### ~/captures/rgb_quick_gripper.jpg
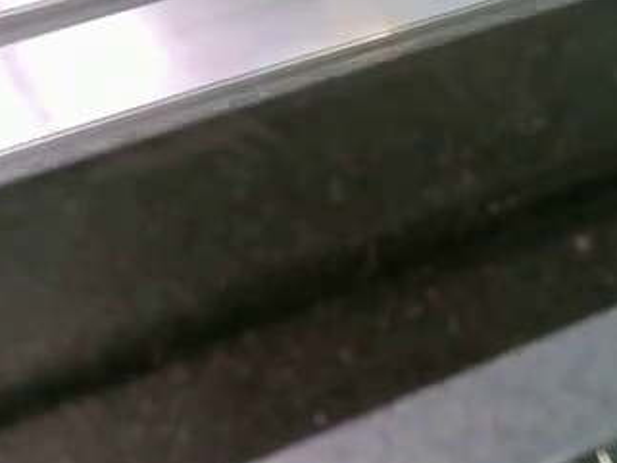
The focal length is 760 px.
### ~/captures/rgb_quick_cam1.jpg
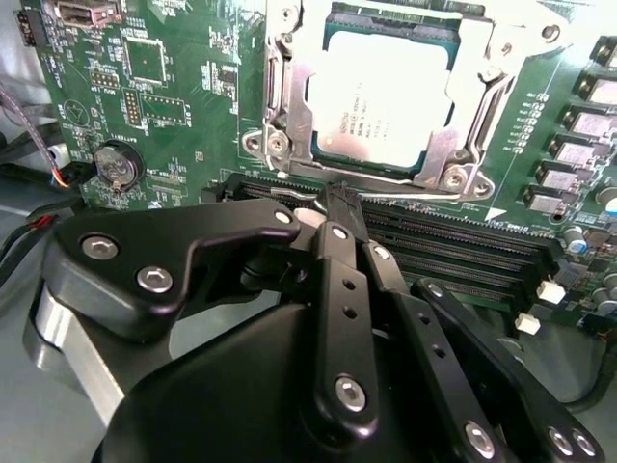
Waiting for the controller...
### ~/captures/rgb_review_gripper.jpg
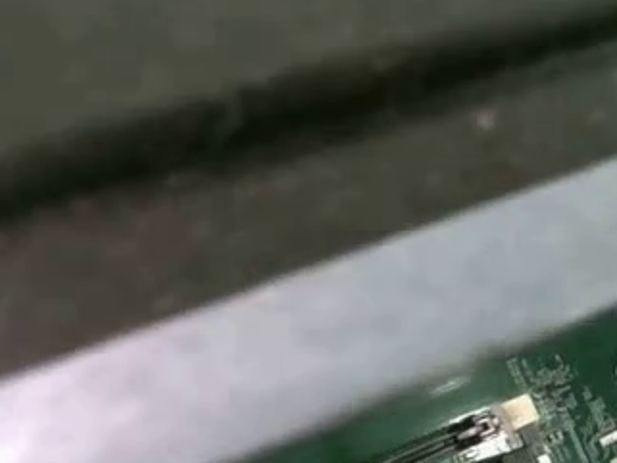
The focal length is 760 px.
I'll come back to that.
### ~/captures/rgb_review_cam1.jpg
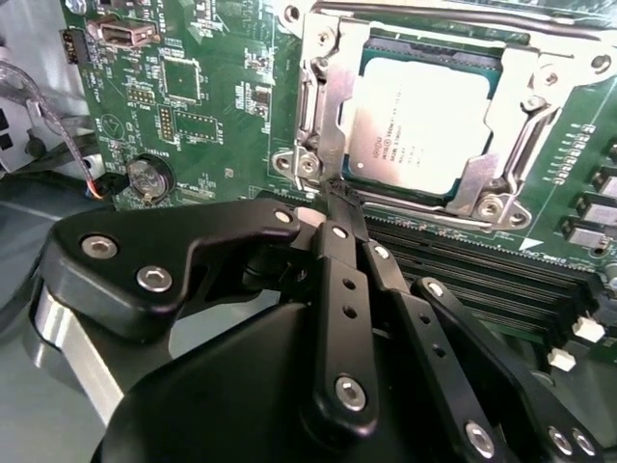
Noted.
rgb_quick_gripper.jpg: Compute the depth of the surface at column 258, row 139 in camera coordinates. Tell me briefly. Roughly 3.1 centimeters from the viewpoint.
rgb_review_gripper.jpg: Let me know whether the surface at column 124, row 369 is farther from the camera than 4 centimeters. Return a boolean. false
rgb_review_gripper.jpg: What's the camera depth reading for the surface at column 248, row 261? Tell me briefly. 2.6 centimeters.
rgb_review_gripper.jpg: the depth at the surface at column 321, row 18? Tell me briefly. Maybe 2.8 centimeters.
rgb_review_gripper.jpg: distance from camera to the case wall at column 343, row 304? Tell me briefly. Around 2.6 centimeters.
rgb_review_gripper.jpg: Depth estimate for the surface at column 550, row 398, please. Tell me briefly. Roughly 17.8 centimeters.
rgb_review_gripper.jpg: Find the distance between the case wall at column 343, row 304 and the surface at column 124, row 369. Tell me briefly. Looks like 0.7 centimeters.
